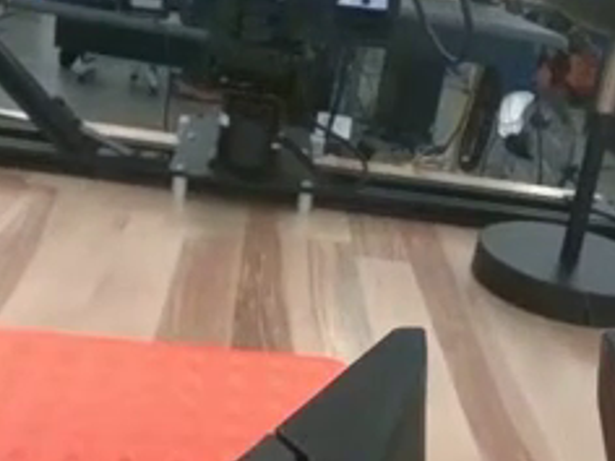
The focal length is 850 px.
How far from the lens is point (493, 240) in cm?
66.9

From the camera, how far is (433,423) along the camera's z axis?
0.46 m

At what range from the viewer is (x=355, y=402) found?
0.08 meters

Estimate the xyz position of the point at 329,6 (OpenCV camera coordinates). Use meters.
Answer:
(0.017, -0.153, 0.582)

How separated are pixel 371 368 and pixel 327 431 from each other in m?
0.02

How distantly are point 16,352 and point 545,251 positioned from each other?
1.440 feet

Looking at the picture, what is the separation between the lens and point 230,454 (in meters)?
0.31

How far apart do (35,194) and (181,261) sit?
0.16m

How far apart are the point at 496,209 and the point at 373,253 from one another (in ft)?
0.55

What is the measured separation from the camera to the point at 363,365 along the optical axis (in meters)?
0.09

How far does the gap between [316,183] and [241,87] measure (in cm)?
10.6

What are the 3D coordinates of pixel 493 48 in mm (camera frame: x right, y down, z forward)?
(272, -265, 1211)

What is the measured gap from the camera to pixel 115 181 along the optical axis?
75.1 centimetres

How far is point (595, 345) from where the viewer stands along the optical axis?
57.7cm

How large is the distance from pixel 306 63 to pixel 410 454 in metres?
0.65

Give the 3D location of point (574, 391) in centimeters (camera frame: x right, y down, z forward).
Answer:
(16.6, 10.0, 51.0)

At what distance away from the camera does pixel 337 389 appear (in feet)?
0.28

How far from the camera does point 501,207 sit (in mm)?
789
